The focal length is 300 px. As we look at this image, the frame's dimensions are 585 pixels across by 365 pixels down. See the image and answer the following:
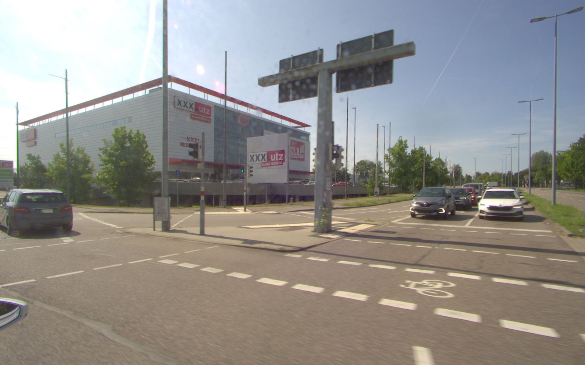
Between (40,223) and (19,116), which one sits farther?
(19,116)

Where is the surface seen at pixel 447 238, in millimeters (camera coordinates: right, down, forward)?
(4979, 1577, 9663)

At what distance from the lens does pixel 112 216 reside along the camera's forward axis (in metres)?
17.4

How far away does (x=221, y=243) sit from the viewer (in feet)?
28.8

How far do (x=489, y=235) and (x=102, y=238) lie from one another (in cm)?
1274

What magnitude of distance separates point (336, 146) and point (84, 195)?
39293 mm

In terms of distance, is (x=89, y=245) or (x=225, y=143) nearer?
(x=89, y=245)

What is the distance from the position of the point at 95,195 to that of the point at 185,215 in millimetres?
29765

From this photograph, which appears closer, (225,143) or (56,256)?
(56,256)

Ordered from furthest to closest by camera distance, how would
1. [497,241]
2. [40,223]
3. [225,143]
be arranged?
[225,143]
[40,223]
[497,241]

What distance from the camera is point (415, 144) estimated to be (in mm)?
61056

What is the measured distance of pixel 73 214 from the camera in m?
10.7

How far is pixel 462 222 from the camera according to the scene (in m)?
13.9

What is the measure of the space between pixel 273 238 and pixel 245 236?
1.04 meters

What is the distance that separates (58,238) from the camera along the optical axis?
31.3 feet

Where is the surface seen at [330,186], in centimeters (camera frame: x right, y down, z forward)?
(139, -7, 1100)

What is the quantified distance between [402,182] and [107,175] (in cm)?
4763

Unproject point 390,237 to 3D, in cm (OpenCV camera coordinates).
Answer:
(325, 158, 995)

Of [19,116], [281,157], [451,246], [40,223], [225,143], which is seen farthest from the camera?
[19,116]

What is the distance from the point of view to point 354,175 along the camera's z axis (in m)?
50.6

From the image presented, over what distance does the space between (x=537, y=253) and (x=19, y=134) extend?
48.8 meters

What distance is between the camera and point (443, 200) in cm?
1483

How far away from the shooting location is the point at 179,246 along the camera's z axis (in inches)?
333
